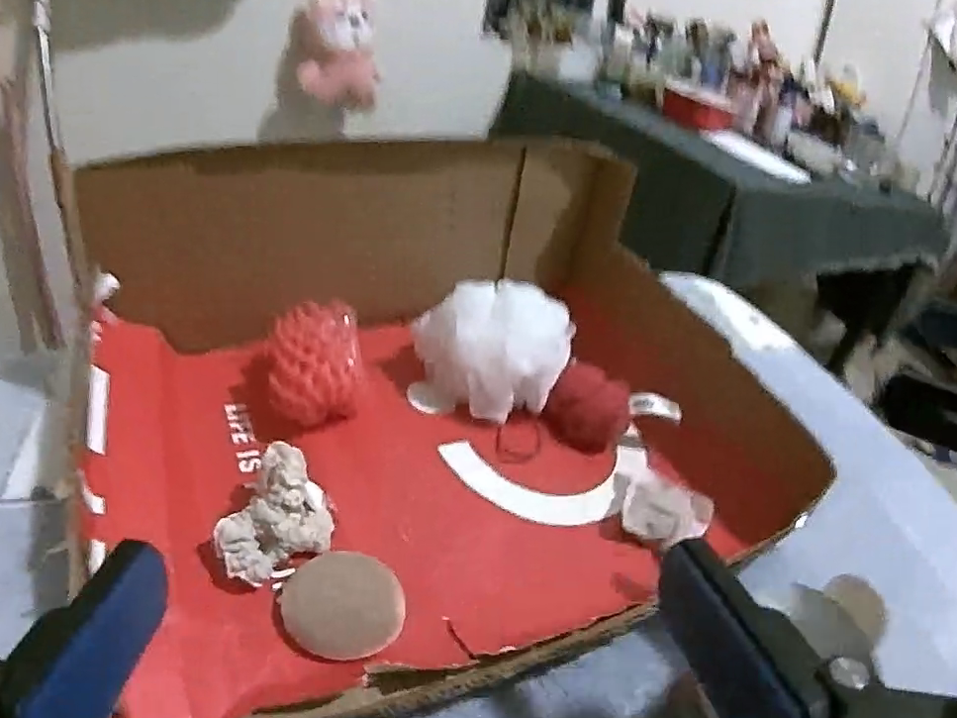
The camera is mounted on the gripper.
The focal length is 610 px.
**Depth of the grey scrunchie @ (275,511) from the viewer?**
25.2 centimetres from the camera.

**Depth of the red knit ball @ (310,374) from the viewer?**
31.6 centimetres from the camera.

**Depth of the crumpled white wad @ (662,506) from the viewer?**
30.3 centimetres from the camera.

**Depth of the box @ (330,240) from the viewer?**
37.4 centimetres from the camera.

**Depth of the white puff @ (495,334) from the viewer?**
34.6 centimetres from the camera.

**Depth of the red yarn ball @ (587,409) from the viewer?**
34.9 centimetres from the camera.

